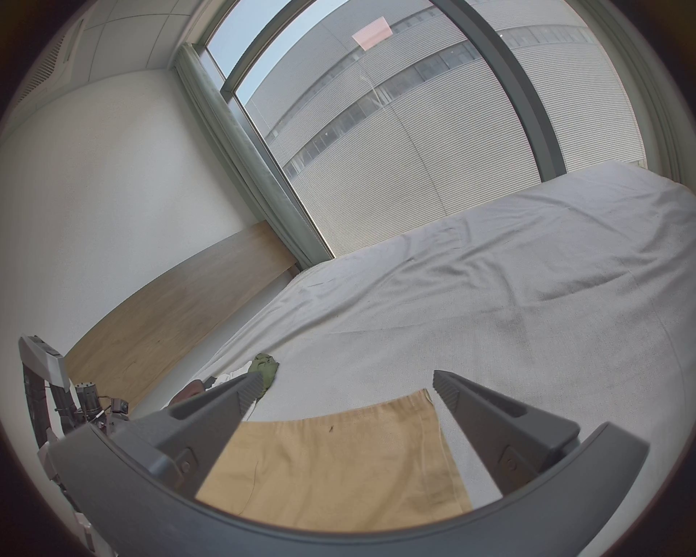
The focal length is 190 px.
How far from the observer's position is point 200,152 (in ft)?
3.259

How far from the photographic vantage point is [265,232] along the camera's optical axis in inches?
48.62

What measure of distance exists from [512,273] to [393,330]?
247 millimetres

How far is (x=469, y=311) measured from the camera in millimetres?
270

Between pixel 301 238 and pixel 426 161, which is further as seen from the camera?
pixel 301 238

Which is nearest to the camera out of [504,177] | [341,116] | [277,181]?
[504,177]

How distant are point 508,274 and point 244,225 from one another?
1442mm

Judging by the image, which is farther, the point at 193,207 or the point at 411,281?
the point at 193,207

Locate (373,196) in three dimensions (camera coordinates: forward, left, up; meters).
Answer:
(1.021, -0.155, 0.476)

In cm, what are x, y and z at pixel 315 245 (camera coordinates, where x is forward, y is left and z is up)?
(124.3, 21.0, 22.9)

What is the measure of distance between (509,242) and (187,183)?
1.623 meters

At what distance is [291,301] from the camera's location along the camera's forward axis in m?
0.851

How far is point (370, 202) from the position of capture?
3.433 feet

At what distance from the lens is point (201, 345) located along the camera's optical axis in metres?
0.784

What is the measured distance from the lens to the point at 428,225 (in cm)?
77.8

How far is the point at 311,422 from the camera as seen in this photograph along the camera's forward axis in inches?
9.23

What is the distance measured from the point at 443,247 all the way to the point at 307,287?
2.103 ft

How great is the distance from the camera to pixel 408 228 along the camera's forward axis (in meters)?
1.021

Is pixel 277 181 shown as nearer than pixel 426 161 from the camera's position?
No

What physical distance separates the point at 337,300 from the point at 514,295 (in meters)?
0.466

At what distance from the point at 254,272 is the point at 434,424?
117.9cm

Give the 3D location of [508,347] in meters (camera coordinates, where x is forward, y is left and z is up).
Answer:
(0.180, -0.201, -0.085)

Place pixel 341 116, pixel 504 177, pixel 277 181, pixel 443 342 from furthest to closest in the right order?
pixel 277 181, pixel 341 116, pixel 504 177, pixel 443 342
